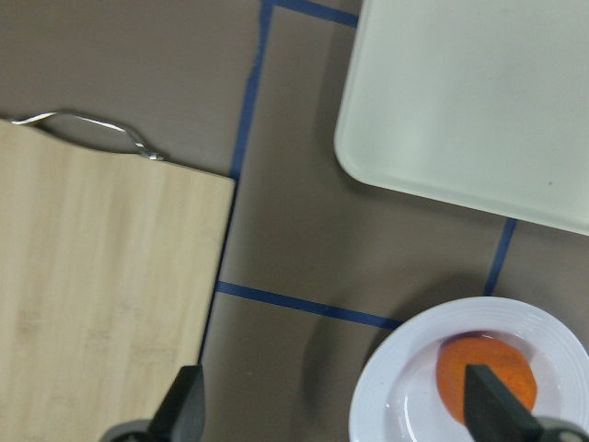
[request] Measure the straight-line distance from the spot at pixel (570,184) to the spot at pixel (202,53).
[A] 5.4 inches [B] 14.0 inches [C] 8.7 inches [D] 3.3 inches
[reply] [B]
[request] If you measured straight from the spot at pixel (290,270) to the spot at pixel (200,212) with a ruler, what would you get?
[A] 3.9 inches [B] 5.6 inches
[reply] [A]
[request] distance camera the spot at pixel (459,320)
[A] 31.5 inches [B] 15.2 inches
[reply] [B]
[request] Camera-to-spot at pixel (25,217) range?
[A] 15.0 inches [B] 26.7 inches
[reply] [A]
